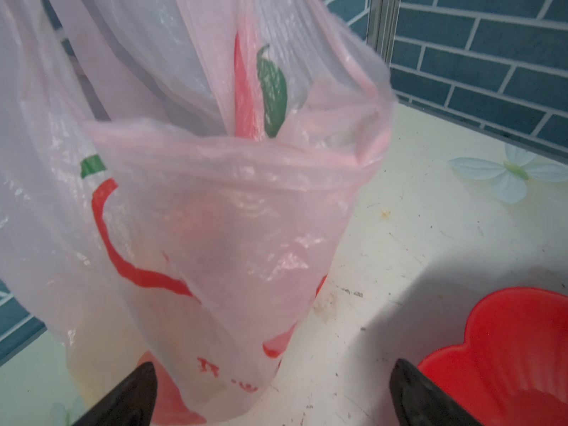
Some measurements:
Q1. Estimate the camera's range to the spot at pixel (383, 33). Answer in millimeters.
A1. 430 millimeters

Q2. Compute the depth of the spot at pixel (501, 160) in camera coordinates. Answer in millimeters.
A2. 317 millimeters

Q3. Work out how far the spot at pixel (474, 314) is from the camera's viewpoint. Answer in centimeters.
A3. 17.7 centimeters

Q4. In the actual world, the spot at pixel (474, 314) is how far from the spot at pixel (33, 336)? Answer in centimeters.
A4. 51.1 centimeters

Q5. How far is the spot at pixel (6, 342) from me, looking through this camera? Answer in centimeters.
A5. 28.4 centimeters

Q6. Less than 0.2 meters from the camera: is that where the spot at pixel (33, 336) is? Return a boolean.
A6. false

